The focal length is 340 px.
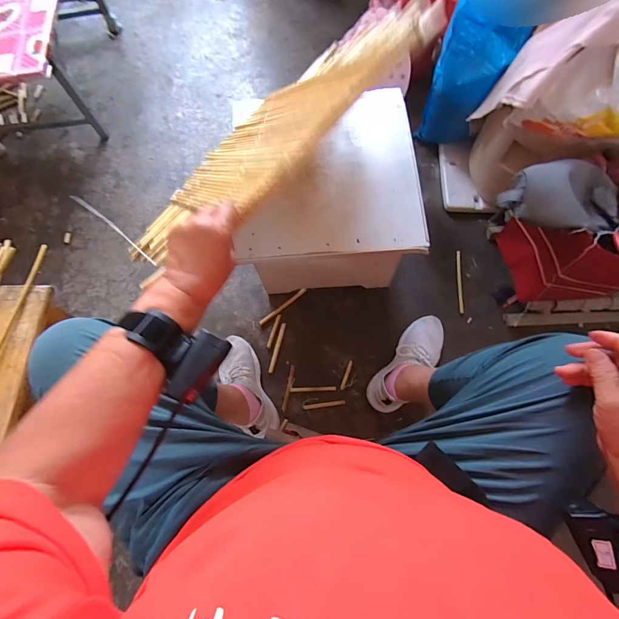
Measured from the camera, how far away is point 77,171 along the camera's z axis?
112.1cm

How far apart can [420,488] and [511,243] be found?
62.9 cm

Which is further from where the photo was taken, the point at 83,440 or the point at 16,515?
the point at 83,440

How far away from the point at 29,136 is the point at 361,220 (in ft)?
3.97

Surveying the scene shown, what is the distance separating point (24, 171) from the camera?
113.7 centimetres

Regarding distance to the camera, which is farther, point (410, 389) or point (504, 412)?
point (410, 389)

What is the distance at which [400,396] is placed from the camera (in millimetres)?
731

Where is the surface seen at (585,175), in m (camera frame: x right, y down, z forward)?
(0.467, -0.227, 0.582)

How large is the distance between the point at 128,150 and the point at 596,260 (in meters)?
1.28

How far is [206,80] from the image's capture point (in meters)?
1.20

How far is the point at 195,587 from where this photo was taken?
0.18m

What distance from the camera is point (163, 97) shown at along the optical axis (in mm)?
1181

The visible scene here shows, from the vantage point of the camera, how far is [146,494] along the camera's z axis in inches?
15.43

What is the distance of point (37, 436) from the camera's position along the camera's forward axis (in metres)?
0.24

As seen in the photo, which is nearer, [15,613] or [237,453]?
[15,613]

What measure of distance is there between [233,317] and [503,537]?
77.4 centimetres

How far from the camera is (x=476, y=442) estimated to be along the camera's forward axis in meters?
0.42

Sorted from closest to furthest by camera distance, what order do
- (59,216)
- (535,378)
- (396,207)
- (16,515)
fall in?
(16,515), (535,378), (396,207), (59,216)

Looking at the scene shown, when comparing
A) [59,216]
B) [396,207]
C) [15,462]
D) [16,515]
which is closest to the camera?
[16,515]

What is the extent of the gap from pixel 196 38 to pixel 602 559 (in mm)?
1720

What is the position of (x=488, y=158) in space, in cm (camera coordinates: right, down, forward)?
(44.1, -37.2, 84.5)

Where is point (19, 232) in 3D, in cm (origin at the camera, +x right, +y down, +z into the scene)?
(-85.7, -22.7, 101.5)

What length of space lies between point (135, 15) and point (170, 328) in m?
1.64
